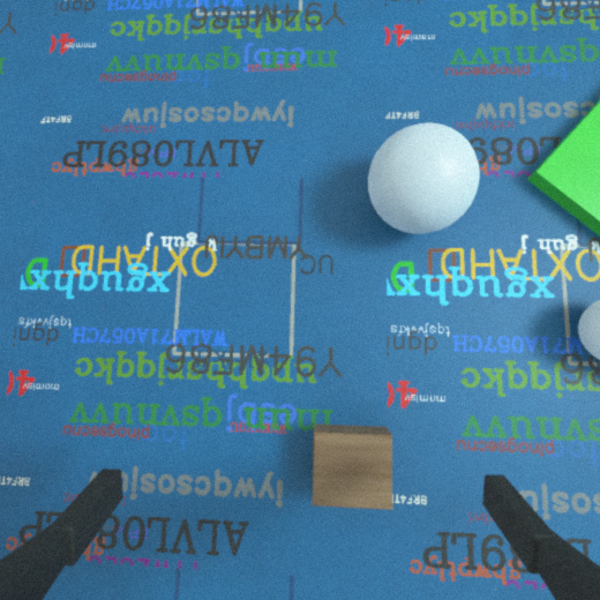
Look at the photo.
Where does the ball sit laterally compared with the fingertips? Right: 4cm.
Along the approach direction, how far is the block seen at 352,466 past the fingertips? 4cm.
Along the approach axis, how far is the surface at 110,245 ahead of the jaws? 8cm.
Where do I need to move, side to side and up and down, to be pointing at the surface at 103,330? Left: 9cm and up: 3cm.
